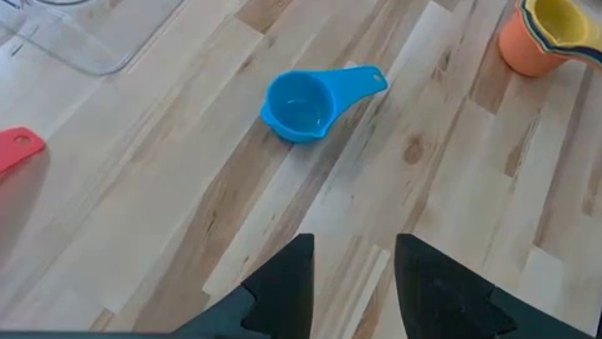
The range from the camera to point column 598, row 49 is 17.3 in.
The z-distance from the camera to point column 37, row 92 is 14.6 in.
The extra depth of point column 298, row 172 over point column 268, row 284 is 12.5 in.
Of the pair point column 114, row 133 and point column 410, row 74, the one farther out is point column 410, row 74.
